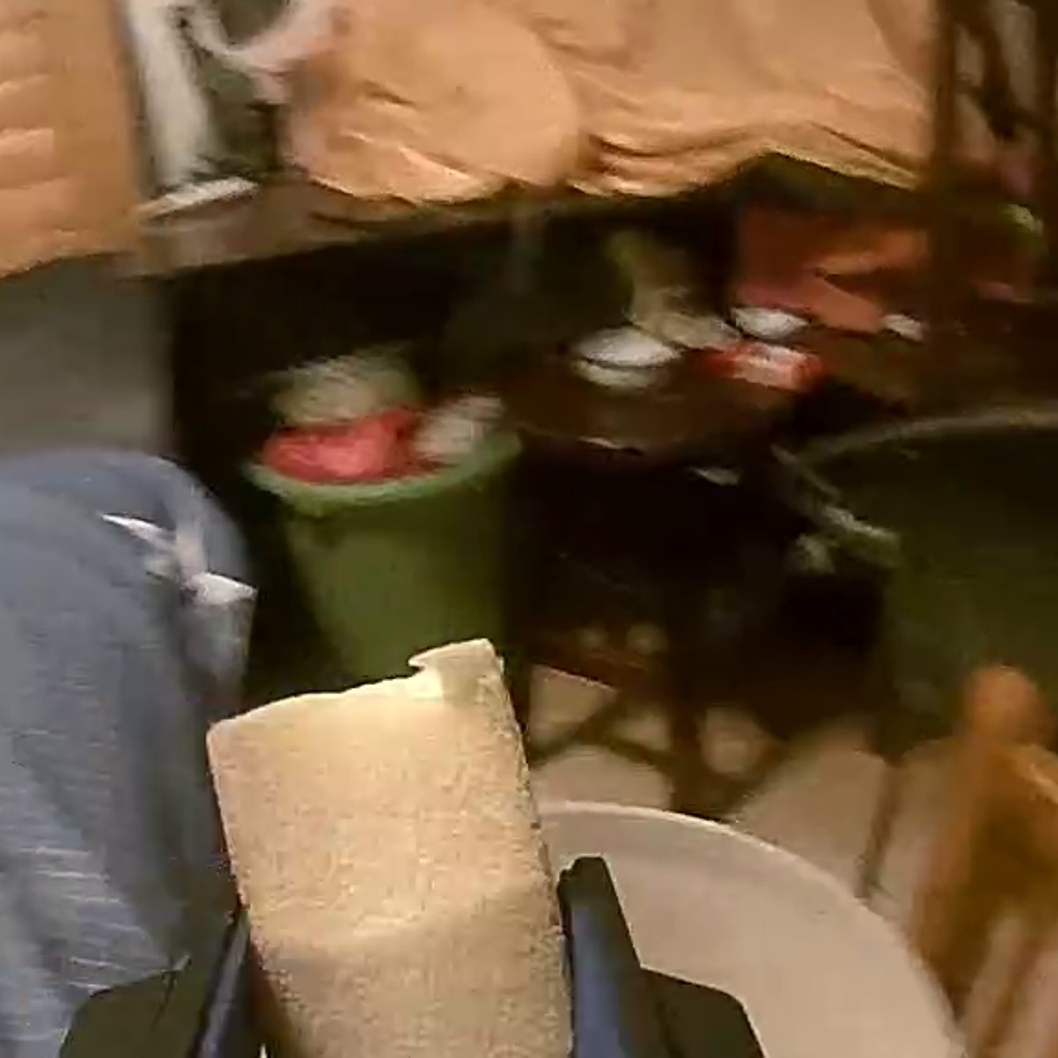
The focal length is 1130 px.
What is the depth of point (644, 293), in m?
1.393
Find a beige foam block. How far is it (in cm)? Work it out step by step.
Pixel: (387, 849)
Edge pixels: (255, 945), (550, 884)
Apparent size = sqrt((550 - 255)^2 + (945 - 884)^2) = 301 px
True size ≈ 3.1 cm
Depth = focal length * true size / apparent size = 1130 * 3.1 / 301 = 11.6 cm
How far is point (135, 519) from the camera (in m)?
0.857
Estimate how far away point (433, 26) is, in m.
1.539
